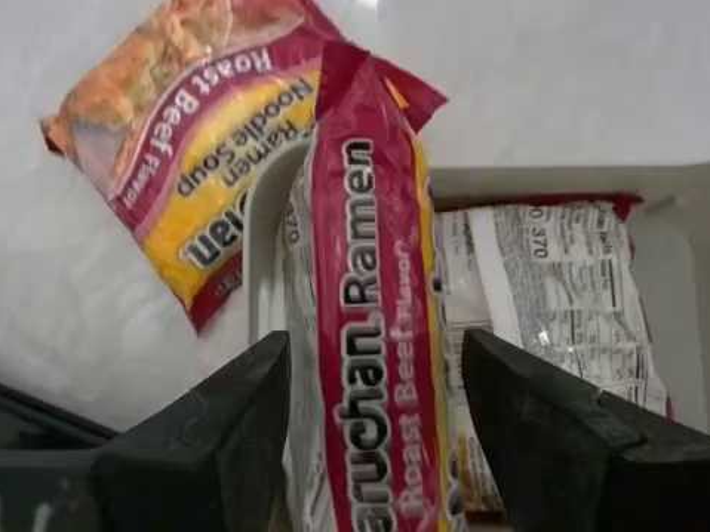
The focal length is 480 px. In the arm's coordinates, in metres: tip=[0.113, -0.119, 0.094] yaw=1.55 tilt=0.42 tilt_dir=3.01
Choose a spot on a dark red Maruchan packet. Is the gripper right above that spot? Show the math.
Dark red Maruchan packet: at (363, 368)
Where the gripper would land: (375, 353)
Error right in the picture ~ -0.004 m
Error up in the picture ~ -0.002 m
Picture right, in the arm's axes = (cos(yaw), sin(yaw)) = (cos(1.55), sin(1.55)) = (0.021, 1.000)
Picture up, in the arm's axes = (-sin(yaw), cos(yaw)) = (-1.000, 0.021)
Move = error right * picture right + error up * picture up = -0.004 * (0.021, 1.000) + (-0.002) * (-1.000, 0.021) = (0.002, -0.004) m
Target = tip + move = (0.113, -0.119) + (0.002, -0.004) = (0.115, -0.123) m
Length of the move = sqrt(0.002**2 + (-0.004)**2) = 0.004 m
Lined up (within 0.02 m)? 0.004 < 0.02, so yes
